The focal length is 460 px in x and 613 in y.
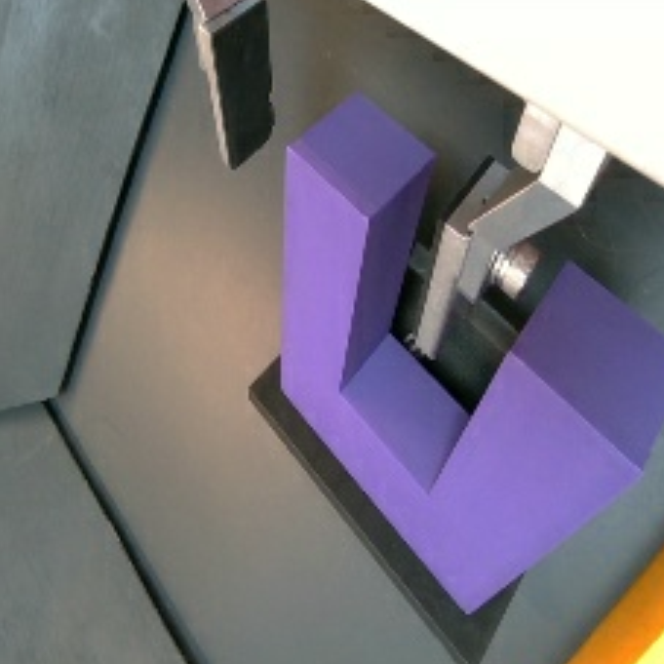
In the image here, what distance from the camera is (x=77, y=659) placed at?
0.27m

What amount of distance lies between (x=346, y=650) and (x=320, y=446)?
9.1 cm

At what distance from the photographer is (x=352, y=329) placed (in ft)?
0.47

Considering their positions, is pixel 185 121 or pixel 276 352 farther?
pixel 185 121

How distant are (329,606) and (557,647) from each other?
103 millimetres

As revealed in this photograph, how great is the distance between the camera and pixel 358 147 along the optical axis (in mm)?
127

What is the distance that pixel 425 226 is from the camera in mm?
203

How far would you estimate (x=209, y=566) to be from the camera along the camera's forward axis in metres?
0.27

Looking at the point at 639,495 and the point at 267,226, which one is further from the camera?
the point at 267,226

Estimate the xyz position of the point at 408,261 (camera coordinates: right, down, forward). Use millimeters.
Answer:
(26, -18, 157)

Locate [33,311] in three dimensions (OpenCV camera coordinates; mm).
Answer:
(-200, -10, 294)

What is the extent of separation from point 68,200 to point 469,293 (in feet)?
0.85

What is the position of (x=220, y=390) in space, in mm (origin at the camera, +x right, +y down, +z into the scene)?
(-64, 25, 260)

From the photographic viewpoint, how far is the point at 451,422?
0.17 metres

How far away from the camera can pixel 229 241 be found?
0.25 m

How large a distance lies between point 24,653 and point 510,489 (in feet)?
0.97

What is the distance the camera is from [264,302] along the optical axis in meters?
0.24

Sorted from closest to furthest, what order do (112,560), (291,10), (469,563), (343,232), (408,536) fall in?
1. (343,232)
2. (469,563)
3. (408,536)
4. (291,10)
5. (112,560)

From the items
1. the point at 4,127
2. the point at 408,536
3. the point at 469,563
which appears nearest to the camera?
the point at 469,563

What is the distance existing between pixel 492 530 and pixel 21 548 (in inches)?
11.84

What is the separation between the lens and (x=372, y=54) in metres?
0.21

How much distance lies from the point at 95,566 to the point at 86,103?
217 millimetres

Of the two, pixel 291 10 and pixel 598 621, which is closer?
pixel 598 621
